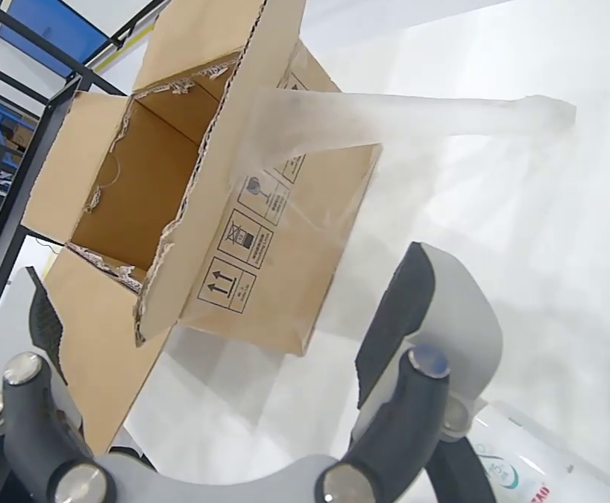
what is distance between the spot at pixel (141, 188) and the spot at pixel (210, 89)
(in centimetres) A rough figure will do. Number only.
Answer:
20
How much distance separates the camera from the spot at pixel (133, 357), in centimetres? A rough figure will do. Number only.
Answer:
24
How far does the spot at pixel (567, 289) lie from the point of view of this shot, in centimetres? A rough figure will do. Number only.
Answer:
27
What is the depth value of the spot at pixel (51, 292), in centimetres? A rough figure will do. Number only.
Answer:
38
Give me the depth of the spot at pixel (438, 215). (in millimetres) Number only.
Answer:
330
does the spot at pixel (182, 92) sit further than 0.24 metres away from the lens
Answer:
yes
